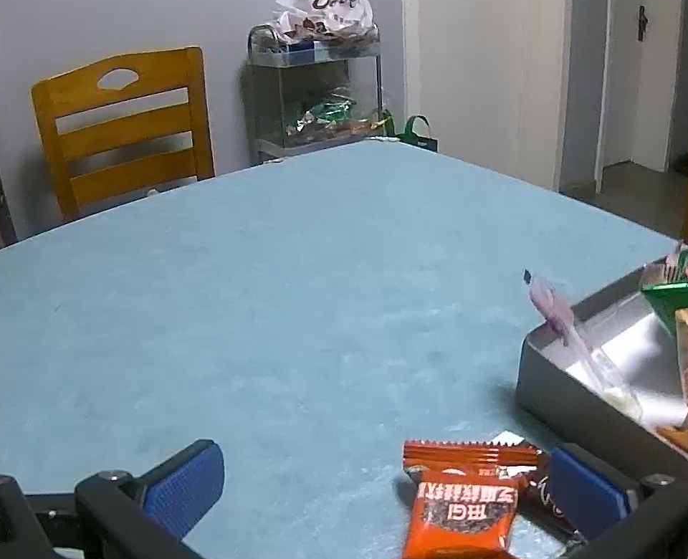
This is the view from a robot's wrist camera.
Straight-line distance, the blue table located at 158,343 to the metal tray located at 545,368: 23.0 centimeters.
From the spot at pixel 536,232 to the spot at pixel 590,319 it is 16.9 centimeters.
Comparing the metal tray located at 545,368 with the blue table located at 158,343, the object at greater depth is the blue table.
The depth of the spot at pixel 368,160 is 61.1 centimeters.
